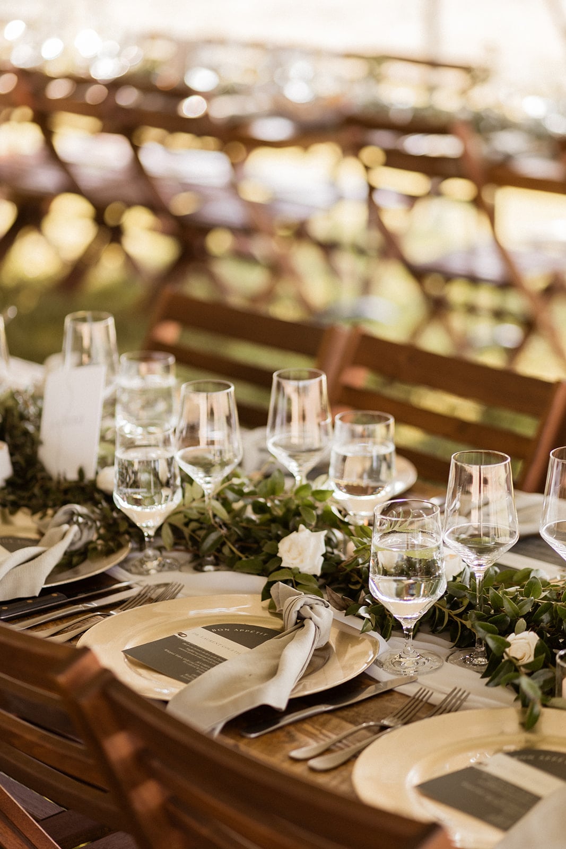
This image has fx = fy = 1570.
The estimated width of the stemmed wine glass seen at (479,524) is 0.08m.
A gripper closing on the folded linen napkin seen at (259,666) needs an opening of about 0.06m.
In real life, the cream dinner plate seen at (216,613) is about 0.30m long.
